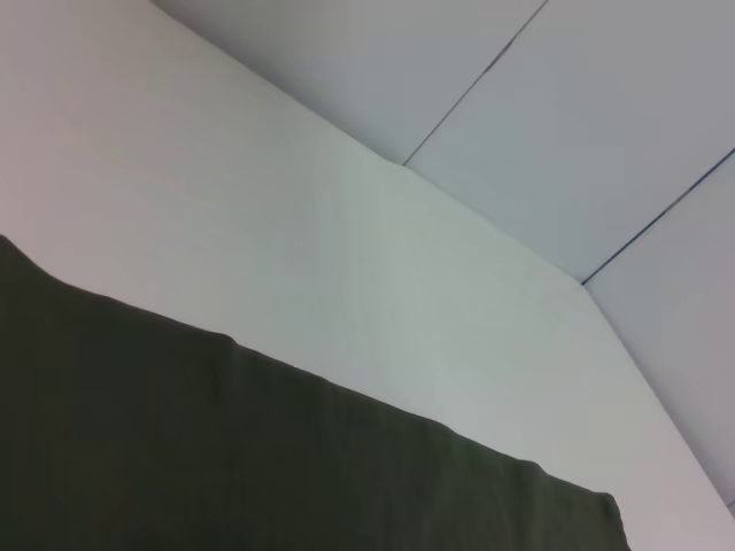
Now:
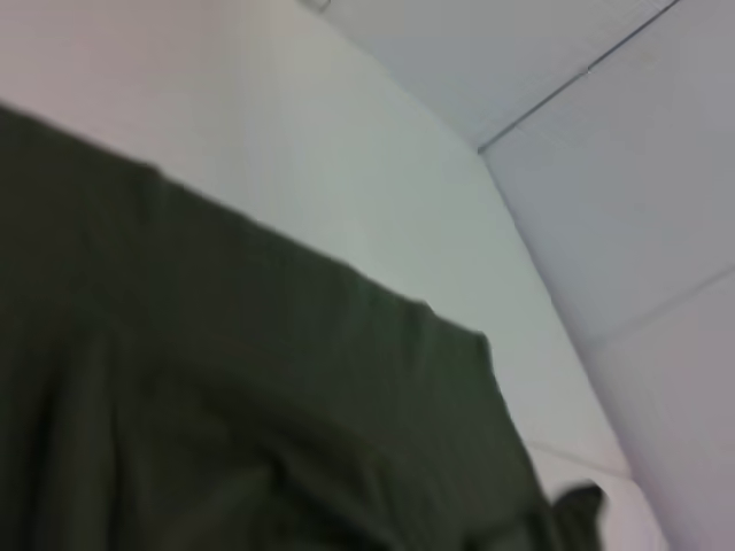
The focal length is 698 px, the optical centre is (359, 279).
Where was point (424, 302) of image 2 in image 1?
[531, 461]
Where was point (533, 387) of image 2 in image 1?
out of view
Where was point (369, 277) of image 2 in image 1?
[464, 434]
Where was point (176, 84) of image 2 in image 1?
[254, 249]
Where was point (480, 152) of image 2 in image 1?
[583, 283]
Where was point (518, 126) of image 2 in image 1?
[622, 256]
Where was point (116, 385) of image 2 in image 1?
out of view
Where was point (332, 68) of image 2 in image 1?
[417, 216]
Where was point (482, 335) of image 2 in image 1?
[607, 494]
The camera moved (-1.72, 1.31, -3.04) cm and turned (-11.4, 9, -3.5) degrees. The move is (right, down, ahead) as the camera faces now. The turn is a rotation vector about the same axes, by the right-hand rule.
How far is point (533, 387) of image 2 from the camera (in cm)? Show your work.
Same point in image 1: out of view, so can't triangulate
Estimated depth ≈ 70.5 cm
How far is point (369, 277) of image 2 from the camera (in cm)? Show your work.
Same point in image 1: (464, 434)
Lens distortion: small
With the camera's turn undone = (464, 434) rotated by (11.4, -9, 3.5) degrees = (347, 294)
Shift in x = 347 - 369 = -22 px
Pixels from centre = 347 - 359 = -12 px
Depth = (focal length × move right - pixels from centre × move ahead) / shift = (698 × (-1.72) - (-12) × (-3.04)) / (-22) = (-1200.56 - 36.48) / (-22) = -1237.04 / (-22) = 56.2 cm
